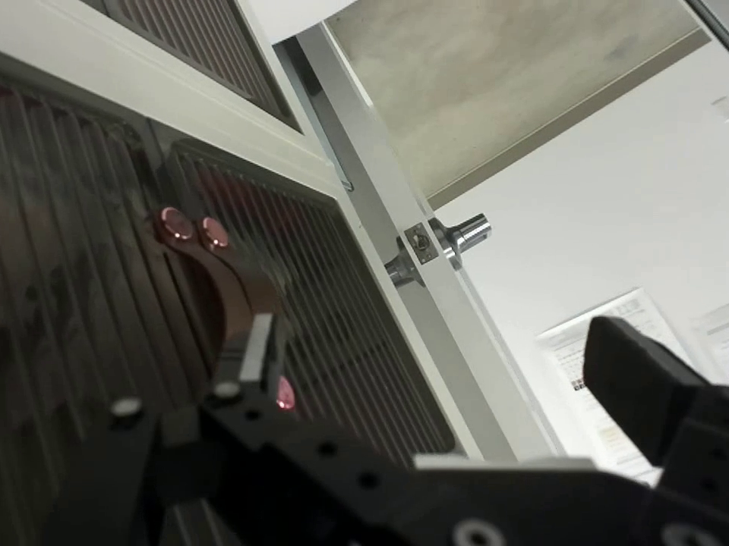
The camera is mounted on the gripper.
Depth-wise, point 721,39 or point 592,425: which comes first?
Point 721,39.
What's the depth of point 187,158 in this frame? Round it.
0.3 metres.
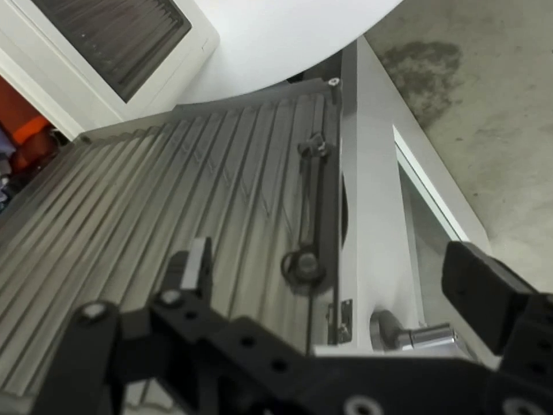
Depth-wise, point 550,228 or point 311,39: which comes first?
Point 311,39.
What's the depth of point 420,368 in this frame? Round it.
0.1 metres.
